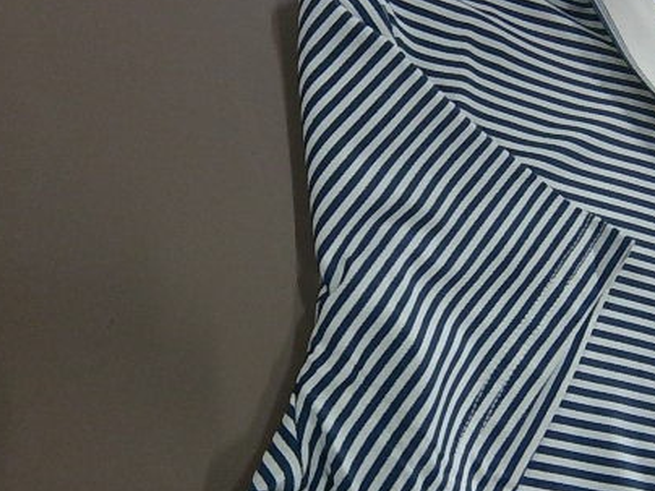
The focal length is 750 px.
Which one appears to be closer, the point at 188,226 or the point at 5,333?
the point at 5,333

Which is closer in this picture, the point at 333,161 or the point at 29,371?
the point at 29,371

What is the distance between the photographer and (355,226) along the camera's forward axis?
0.910 ft

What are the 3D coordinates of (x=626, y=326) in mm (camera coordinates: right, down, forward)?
(123, 33, 303)

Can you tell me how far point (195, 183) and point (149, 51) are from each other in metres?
0.05

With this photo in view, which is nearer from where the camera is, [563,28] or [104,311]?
[104,311]

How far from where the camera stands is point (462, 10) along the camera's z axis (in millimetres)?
320

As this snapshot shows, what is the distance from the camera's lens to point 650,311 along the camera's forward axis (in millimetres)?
309

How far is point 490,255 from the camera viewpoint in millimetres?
292

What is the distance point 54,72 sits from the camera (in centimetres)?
26.7

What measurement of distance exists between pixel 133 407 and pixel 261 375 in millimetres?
43

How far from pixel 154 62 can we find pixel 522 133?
152mm

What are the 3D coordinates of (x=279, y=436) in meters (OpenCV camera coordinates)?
(-0.016, 0.063, 0.250)

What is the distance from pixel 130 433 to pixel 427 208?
134mm

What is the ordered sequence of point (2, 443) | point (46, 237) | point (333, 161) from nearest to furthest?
point (2, 443)
point (46, 237)
point (333, 161)

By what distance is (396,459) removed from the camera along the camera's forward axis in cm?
25.1

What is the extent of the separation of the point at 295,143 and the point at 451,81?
0.07 metres

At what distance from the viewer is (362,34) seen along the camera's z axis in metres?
0.29

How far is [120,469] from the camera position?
238 millimetres

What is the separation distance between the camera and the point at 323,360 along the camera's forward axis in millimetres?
260

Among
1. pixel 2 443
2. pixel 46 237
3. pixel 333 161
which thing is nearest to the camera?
pixel 2 443

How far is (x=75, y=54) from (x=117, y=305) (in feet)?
0.30

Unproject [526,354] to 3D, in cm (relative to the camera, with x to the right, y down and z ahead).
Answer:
(7.6, 4.1, 28.4)
